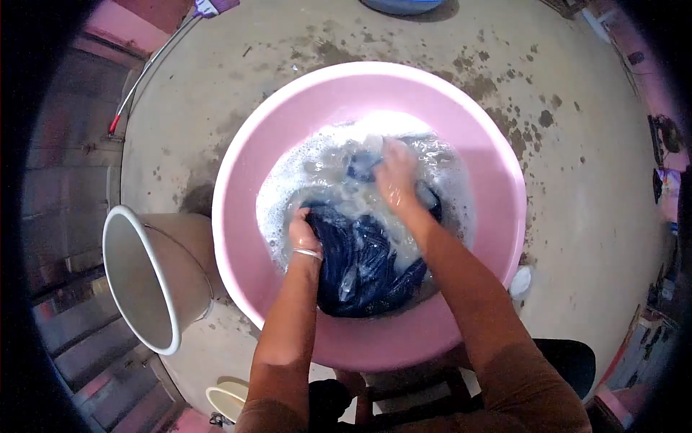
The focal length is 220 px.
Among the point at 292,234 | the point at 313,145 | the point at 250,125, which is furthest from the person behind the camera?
the point at 313,145

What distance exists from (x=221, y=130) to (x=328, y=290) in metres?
0.562

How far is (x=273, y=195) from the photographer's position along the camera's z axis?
17.86 inches

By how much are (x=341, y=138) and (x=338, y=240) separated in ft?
0.722

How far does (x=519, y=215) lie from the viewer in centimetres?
32.0

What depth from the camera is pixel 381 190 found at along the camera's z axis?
16.51 inches

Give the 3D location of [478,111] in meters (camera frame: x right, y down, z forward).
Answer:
(0.206, -0.190, 0.304)

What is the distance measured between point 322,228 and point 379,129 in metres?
0.244

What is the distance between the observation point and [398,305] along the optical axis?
467 millimetres

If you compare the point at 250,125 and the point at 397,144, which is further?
the point at 397,144

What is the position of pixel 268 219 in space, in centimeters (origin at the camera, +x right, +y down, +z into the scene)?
(-19.8, -0.5, 45.9)

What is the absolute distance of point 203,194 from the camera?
1.807 feet

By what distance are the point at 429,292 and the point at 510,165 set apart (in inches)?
13.11

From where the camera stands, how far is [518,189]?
1.013 feet

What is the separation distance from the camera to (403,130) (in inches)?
17.26

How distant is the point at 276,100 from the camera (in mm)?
317

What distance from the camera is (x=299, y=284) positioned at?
34.7 cm

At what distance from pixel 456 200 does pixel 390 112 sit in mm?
236

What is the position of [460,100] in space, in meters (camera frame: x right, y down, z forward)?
(0.171, -0.205, 0.303)

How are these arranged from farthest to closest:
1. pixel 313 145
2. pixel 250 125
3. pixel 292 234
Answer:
pixel 313 145
pixel 292 234
pixel 250 125

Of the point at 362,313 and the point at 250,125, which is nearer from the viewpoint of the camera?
the point at 250,125

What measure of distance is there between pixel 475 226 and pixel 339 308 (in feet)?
1.113
